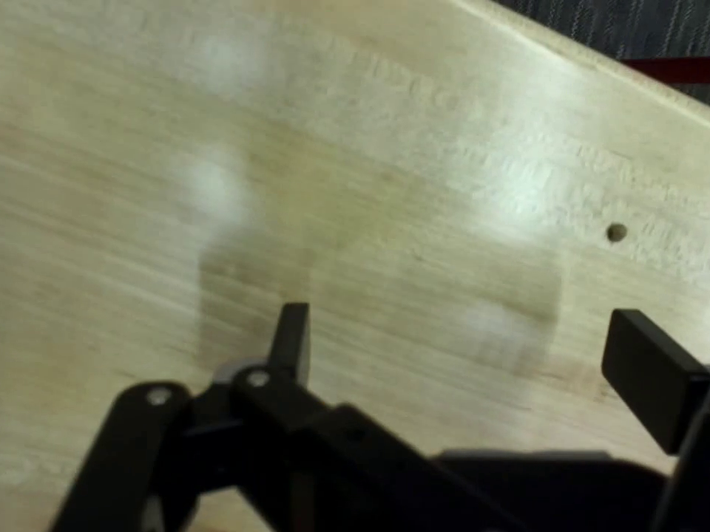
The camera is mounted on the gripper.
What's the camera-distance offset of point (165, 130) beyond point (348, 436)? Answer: Around 6.0 centimeters.
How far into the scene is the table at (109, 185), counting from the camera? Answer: Around 15.1 centimeters.
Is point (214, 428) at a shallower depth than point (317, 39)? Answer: Yes.
